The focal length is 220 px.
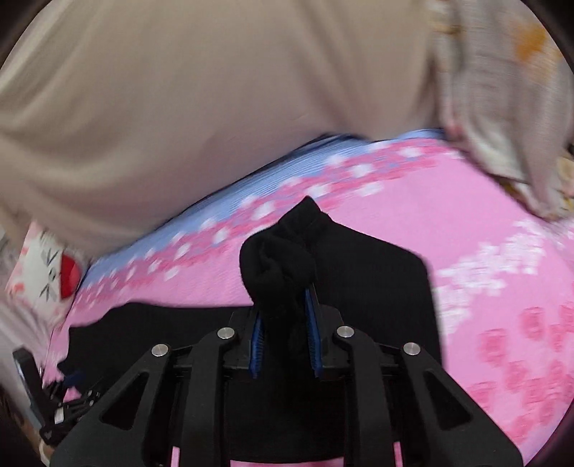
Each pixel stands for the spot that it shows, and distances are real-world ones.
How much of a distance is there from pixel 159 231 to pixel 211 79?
420 mm

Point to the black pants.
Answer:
(276, 259)

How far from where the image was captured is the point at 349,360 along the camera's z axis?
0.07 m

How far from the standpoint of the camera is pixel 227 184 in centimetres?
48.6

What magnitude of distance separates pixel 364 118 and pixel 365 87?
6.7cm

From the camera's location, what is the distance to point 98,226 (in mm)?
483

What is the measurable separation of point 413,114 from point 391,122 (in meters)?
0.06

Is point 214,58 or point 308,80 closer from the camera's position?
point 214,58

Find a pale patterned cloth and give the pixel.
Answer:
(502, 108)

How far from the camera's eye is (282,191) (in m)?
0.42

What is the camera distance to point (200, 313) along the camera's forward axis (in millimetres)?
251

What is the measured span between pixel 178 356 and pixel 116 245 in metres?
0.72

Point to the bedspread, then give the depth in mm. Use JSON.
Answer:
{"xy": [466, 252], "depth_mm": 193}

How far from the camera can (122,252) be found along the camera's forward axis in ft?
1.90

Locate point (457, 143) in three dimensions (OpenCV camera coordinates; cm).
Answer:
(33.5, -17.5, 30.6)

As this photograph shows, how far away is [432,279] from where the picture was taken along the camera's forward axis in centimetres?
19.5

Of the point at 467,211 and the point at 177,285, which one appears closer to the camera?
the point at 467,211

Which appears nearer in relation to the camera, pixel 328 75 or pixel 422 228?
pixel 422 228

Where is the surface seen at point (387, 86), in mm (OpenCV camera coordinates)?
(192, -276, 312)

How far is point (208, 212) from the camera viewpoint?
1.581ft
